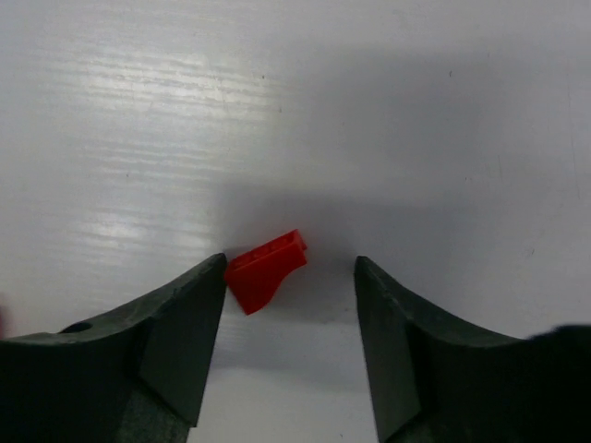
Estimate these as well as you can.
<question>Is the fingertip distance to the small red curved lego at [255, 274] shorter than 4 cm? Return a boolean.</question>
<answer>True</answer>
